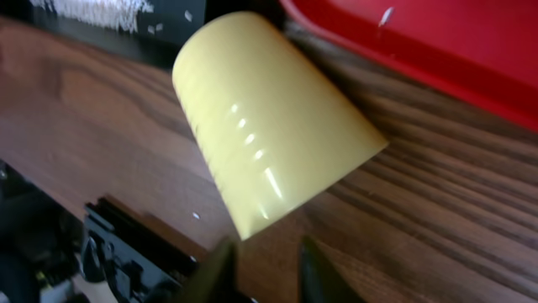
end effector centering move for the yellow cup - 0.2 inches to the right, then 1.4 inches up
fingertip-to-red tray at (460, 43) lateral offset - 3.1 inches to the right
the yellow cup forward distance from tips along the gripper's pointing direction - 0.7 inches
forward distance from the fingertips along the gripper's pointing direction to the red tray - 1.9 inches
